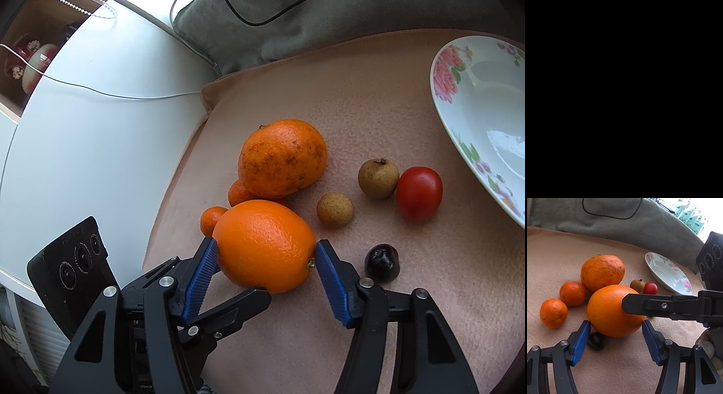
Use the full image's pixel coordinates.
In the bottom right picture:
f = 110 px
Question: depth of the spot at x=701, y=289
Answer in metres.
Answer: 0.429 m

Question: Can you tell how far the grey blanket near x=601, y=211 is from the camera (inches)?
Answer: 8.6 in

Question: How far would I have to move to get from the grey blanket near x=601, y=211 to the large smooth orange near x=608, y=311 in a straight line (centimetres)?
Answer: 28.1 cm

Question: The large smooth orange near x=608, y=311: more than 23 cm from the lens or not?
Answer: No

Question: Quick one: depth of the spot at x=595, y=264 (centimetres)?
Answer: 13.4 cm

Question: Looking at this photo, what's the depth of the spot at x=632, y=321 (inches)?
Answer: 4.2 in

